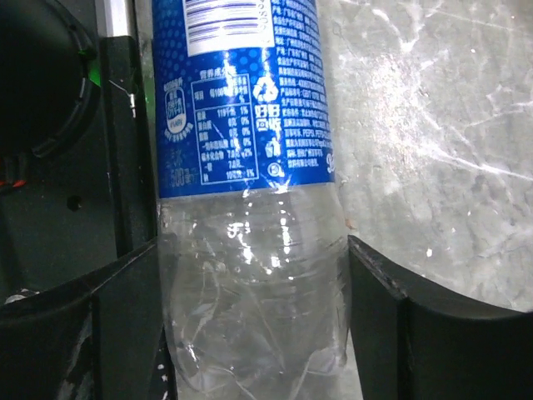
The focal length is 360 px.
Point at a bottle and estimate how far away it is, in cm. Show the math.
Position in the image: (254, 262)
Edge pixels: (160, 202), (337, 197)
Size in the image = √((337 − 160)² + (202 − 197)²) = 177 px
Physical size ≈ 5.9 cm
Distance from the camera = focal length × physical size / size in the image = 360 × 5.9 / 177 = 12.0 cm
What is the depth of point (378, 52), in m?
0.162
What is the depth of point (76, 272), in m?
0.140
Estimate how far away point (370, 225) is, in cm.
16.1
